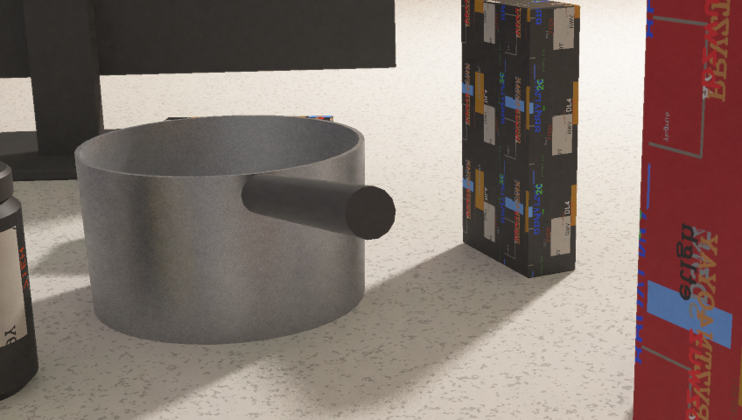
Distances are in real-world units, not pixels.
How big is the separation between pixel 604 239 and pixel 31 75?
0.534 metres

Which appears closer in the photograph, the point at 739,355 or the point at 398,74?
the point at 739,355

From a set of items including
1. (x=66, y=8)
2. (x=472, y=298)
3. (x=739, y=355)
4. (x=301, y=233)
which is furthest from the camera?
(x=66, y=8)

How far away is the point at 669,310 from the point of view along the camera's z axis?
365 mm

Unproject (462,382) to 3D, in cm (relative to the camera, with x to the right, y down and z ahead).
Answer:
(4.6, 8.6, 60.7)

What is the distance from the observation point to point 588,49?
1.698 metres

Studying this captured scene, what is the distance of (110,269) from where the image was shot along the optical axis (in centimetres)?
67.8

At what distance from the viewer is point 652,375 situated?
0.377 m

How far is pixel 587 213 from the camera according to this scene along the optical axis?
2.939 feet

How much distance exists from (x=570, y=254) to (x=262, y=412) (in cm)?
26.6

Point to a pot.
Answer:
(219, 230)

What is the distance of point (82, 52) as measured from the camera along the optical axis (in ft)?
3.490

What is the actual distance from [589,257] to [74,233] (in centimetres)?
36.9

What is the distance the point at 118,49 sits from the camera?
1.090 metres

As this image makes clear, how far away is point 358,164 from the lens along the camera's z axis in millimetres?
699

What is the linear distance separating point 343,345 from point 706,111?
13.94 inches

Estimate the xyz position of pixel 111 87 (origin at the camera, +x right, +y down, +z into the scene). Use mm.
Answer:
(-320, -152, 1500)

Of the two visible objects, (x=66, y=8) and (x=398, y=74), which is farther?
(x=398, y=74)
